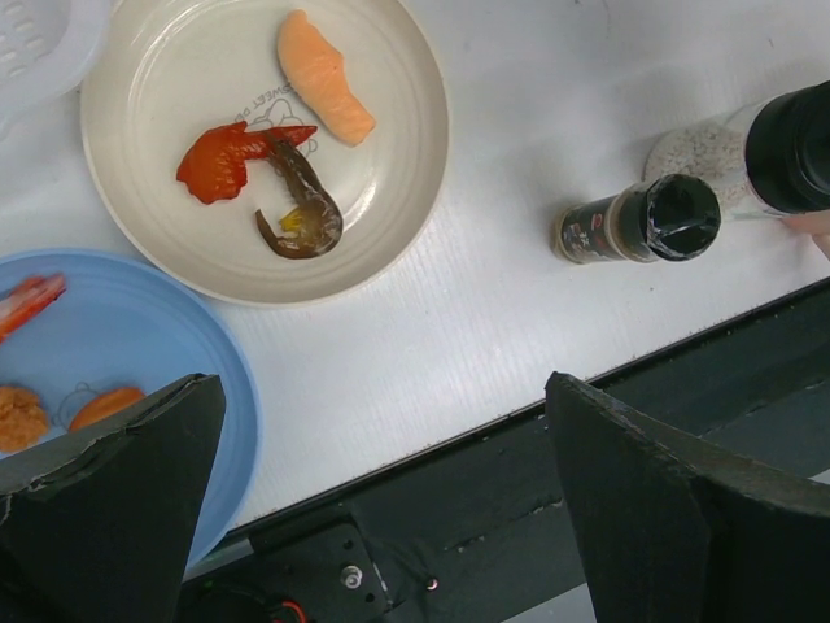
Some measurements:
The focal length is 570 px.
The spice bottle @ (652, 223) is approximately 38 mm in width.
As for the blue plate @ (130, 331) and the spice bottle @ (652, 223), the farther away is the blue plate.
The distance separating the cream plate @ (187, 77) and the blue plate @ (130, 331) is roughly 147 mm.
